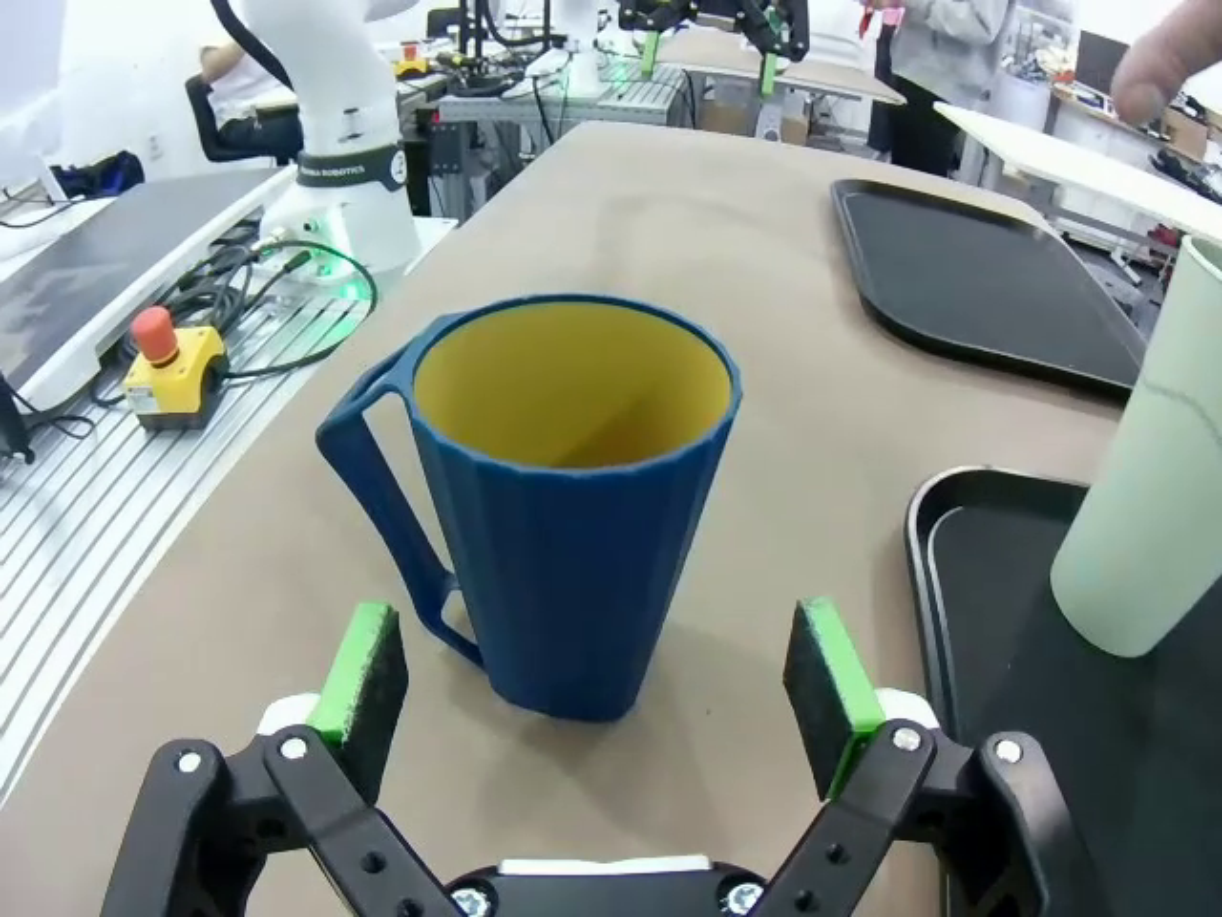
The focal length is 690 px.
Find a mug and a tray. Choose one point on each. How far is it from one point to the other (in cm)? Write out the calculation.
Mug: at (569, 419), depth ≈ 20.8 cm
Tray: at (965, 281), depth ≈ 49.9 cm
Gap in the image plane ≈ 33.2 cm
Depth gap = 49.9 − 20.8 = 29.1 cm
Total distance = √(gap in the image plane² + depth gap²) = √(33.2² + 29.1²) = 44.1 cm
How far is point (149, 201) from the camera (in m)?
0.847
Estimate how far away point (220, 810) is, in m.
0.082
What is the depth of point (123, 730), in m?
0.192
